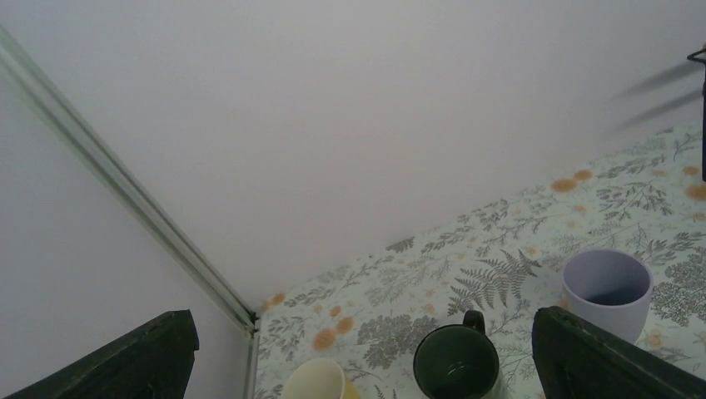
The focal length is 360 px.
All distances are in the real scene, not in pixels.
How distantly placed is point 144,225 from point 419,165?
45.0cm

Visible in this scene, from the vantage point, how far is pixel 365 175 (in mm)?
611

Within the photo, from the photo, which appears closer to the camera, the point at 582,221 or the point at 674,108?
the point at 582,221

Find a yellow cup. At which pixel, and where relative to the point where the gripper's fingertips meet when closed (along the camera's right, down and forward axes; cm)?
(319,381), offset (-4.3, 18.2, 32.8)

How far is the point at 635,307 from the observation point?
1.108ft

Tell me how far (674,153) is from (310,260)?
65.5cm

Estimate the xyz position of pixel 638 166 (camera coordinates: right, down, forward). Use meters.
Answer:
(0.483, -0.054, 0.605)

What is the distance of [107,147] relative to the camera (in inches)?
20.48

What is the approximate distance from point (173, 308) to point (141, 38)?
38.0cm

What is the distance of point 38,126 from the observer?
449 mm

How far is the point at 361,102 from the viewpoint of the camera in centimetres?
54.3

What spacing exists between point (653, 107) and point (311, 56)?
59.4 cm

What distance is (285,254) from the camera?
675 millimetres

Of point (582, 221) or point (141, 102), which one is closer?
point (141, 102)

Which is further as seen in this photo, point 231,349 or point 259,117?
point 231,349

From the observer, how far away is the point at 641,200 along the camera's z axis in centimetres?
54.9

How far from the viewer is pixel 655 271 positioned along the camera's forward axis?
45.7 cm

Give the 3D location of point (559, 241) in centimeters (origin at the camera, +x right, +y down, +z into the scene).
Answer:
(31.7, 6.6, 55.2)
